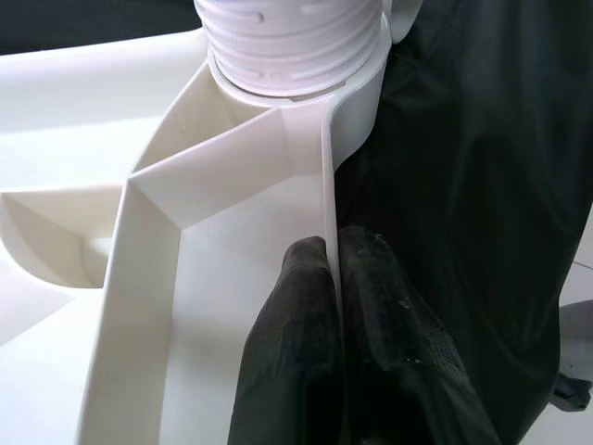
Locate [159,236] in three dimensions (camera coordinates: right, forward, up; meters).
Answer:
(-0.047, 0.125, -0.005)

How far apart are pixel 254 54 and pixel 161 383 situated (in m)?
0.097

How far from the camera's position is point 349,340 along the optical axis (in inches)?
2.57

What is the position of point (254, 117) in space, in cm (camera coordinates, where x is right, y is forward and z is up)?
(-1.4, 11.7, 3.2)

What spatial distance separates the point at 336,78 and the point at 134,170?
0.228 ft

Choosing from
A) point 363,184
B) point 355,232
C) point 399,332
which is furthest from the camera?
point 363,184

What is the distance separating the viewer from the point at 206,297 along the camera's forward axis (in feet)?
0.406

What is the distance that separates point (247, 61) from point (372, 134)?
4.8cm

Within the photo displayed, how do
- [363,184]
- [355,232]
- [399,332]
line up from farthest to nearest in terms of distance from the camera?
[363,184] → [355,232] → [399,332]

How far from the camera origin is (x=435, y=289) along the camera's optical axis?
0.339ft

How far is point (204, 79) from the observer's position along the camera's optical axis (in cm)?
13.4

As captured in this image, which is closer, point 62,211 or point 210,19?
point 210,19

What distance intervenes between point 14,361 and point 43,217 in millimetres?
50

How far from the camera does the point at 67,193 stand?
13.3 cm

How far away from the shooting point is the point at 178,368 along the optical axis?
115 millimetres

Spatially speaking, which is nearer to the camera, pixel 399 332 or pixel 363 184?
pixel 399 332

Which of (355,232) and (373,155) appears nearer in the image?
(355,232)

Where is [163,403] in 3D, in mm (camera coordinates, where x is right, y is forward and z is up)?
(-40, 111, -54)

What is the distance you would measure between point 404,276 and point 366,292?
0.034ft

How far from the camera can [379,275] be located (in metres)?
0.069

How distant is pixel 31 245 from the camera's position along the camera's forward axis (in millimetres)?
131

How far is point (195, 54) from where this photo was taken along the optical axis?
130mm

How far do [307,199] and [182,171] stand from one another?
0.042 metres
